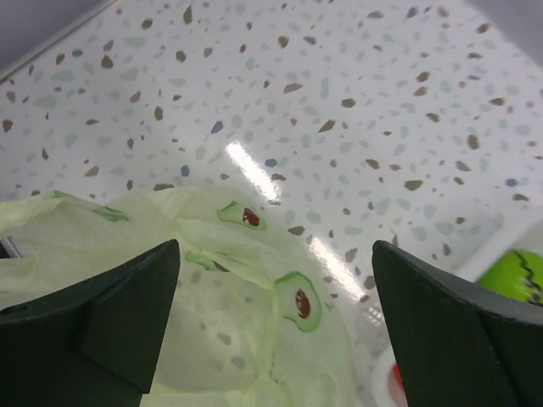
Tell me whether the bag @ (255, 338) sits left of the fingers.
Yes.
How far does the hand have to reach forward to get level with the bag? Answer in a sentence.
Along where the gripper points, the separation between its tips and the bag is 0.055 m.
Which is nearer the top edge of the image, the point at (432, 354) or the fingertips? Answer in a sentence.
The fingertips are closer to the top edge than the point at (432, 354).
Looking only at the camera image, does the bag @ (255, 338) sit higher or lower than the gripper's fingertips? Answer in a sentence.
In the camera image, the bag @ (255, 338) appears lower than the gripper's fingertips.
